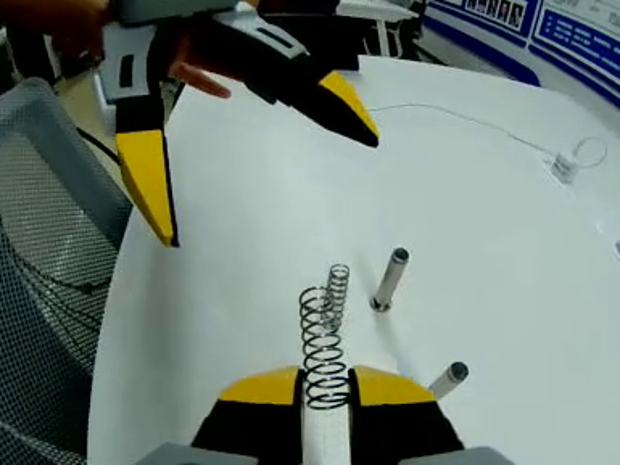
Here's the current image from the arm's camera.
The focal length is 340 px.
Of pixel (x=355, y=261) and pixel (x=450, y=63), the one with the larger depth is pixel (x=450, y=63).
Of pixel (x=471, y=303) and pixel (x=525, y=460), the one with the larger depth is pixel (x=471, y=303).
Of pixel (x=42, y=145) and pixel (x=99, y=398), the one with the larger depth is pixel (x=42, y=145).
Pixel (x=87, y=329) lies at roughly 0.25 m from the camera.
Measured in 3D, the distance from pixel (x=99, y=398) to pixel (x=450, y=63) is 4.23 m.
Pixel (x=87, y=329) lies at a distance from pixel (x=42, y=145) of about 0.16 m.
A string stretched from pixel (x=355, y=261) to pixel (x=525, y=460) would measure 0.21 m.
